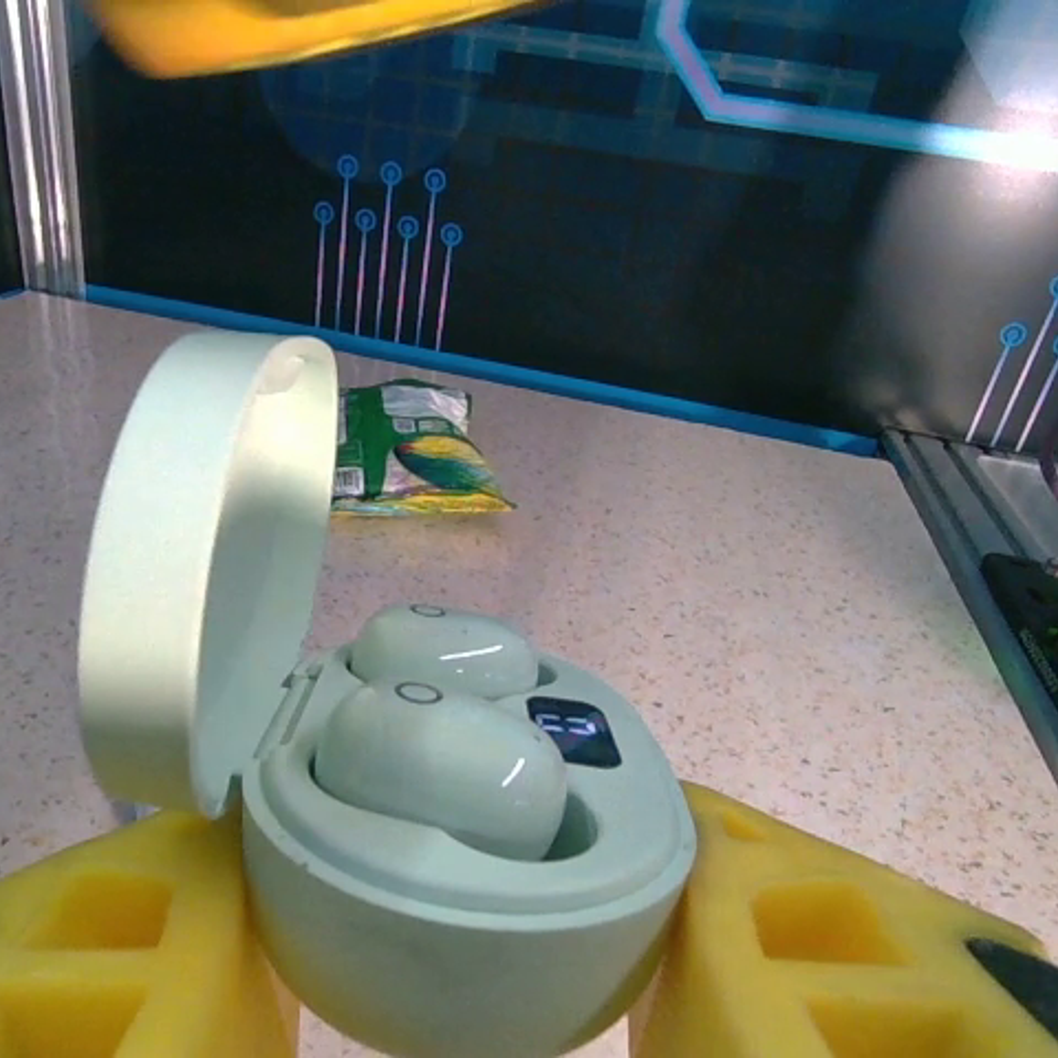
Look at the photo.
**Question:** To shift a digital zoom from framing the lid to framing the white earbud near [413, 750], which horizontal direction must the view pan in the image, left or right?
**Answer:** right

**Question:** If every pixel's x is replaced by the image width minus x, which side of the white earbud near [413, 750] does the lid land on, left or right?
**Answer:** right

